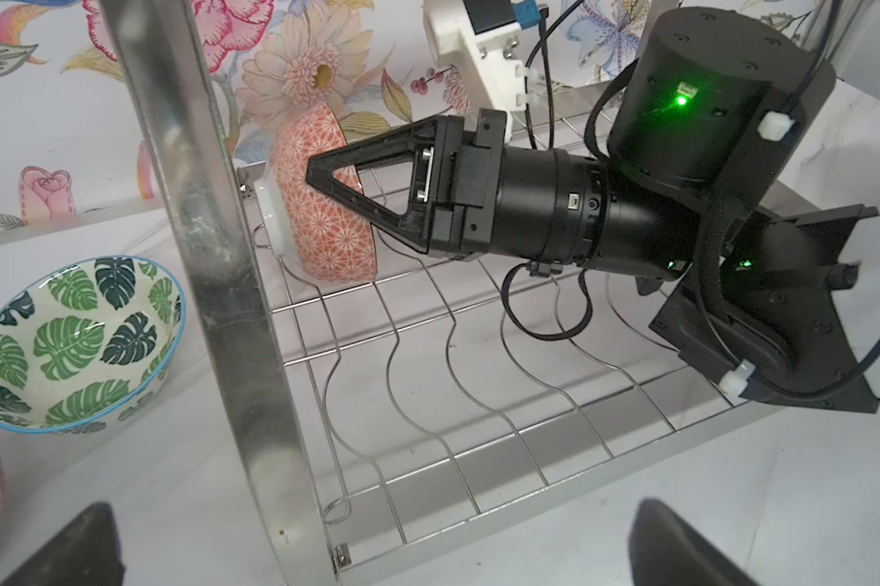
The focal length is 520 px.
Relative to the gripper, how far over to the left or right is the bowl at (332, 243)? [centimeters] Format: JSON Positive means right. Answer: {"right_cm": -2.6}
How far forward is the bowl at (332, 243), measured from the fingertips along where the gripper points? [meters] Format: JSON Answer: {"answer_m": 0.206}
